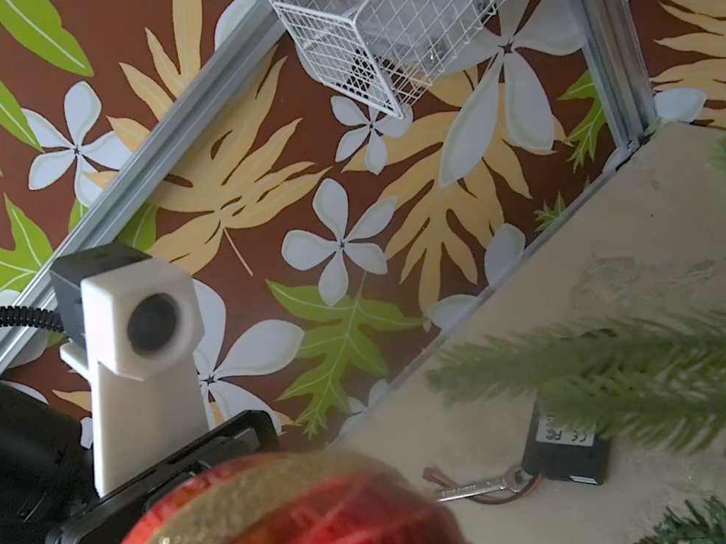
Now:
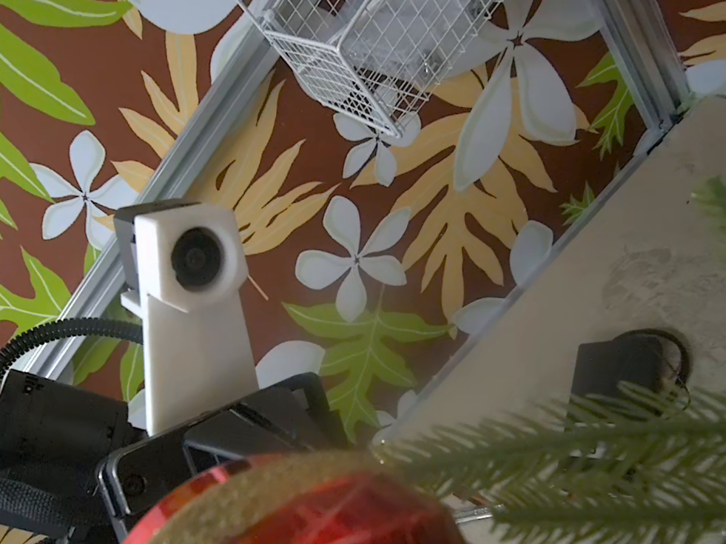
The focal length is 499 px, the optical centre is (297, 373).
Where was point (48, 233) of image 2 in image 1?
[35, 183]
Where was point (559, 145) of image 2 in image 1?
[537, 153]
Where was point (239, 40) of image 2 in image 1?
[246, 10]
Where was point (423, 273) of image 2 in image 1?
[404, 264]
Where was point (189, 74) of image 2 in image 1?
[194, 37]
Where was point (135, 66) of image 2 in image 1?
[139, 22]
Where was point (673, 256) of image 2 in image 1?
[637, 264]
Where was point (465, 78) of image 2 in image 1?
[457, 77]
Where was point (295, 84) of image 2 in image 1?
[297, 61]
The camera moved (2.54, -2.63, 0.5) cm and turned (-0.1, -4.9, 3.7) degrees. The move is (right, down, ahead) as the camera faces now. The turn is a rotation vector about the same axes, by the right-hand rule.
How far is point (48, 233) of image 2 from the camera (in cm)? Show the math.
Same point in image 1: (35, 183)
Lens distortion: small, but non-square pixels can throw off triangulation
Depth ≈ 49.0 cm
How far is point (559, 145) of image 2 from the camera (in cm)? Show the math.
Same point in image 1: (537, 153)
Lens distortion: small, but non-square pixels can throw off triangulation
Depth ≈ 60.8 cm
